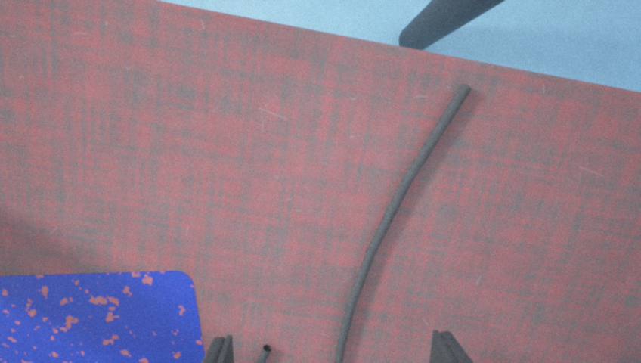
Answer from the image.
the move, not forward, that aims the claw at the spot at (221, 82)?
left: 5.6 centimetres, then up: 10.3 centimetres
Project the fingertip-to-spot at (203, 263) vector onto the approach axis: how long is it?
8.0 centimetres
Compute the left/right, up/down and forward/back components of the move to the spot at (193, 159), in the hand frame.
left: 7.5 centimetres, then up: 6.1 centimetres, then forward: 8.0 centimetres
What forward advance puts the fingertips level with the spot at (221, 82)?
7.9 centimetres
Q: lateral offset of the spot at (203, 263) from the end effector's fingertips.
left: 7.5 centimetres
